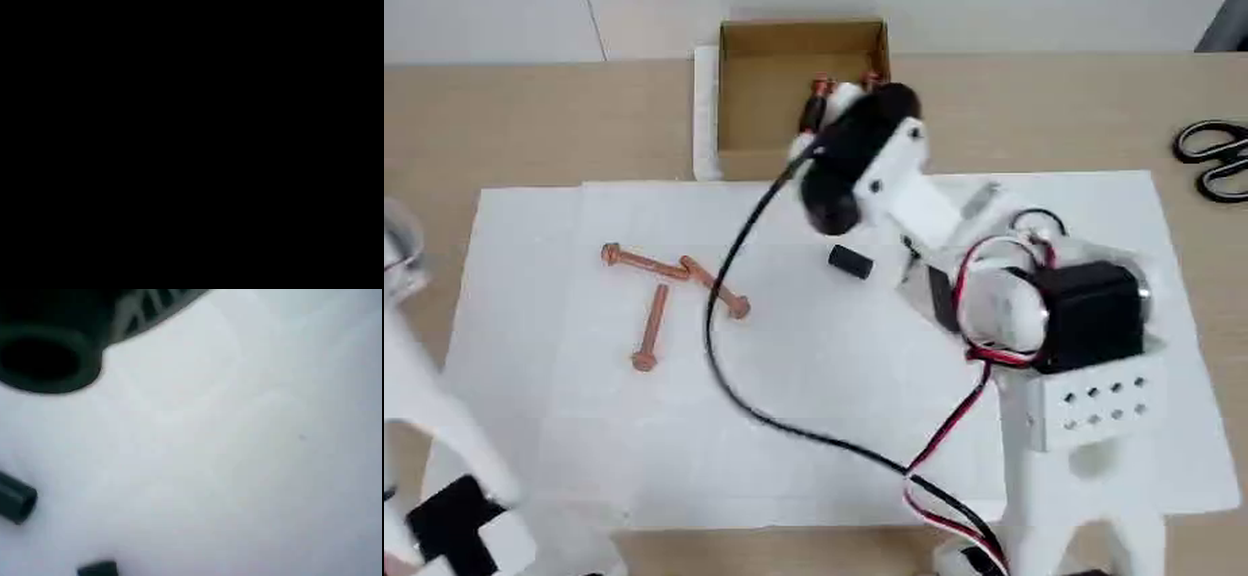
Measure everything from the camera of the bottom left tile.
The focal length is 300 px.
which one is more distant the surface at (206, 541) or the surface at (53, 477)
[a] the surface at (53, 477)
[b] the surface at (206, 541)
b
which one is more distant the surface at (196, 466) or the surface at (32, 398)
[a] the surface at (196, 466)
[b] the surface at (32, 398)
a
Next, the distance between the surface at (105, 490) and the surface at (53, 477).
[a] 50 millimetres
[b] 21 millimetres
[c] 32 millimetres
a
Checking: how far is the surface at (78, 559) from my camera right now?
[a] 76 millimetres
[b] 289 millimetres
[c] 148 millimetres
[d] 565 millimetres
b
How far does the surface at (105, 490) lie from the point of view of this shot?
[a] 195 millimetres
[b] 300 millimetres
[c] 461 millimetres
b
How far is the surface at (157, 548) from where the picture was taken?
[a] 156 millimetres
[b] 315 millimetres
b
So how far is the surface at (32, 398) from the surface at (196, 466)?
[a] 175 millimetres
[b] 44 millimetres
[c] 110 millimetres
[d] 69 millimetres
a
